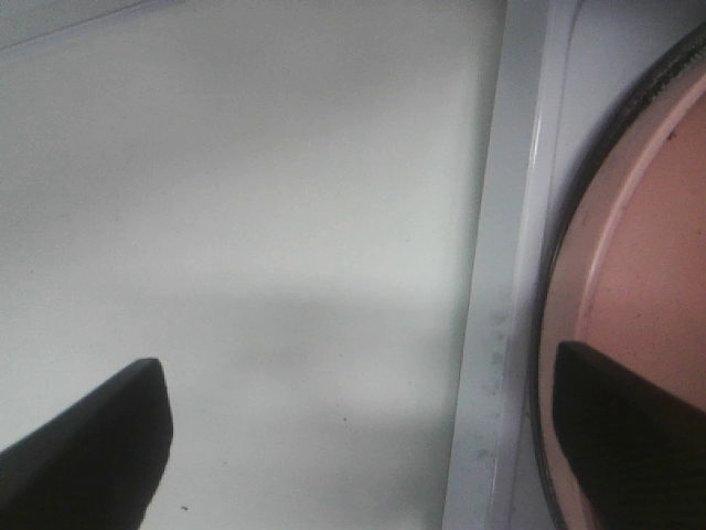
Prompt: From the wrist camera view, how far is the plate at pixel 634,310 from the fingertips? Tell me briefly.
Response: Something like 9.6 cm.

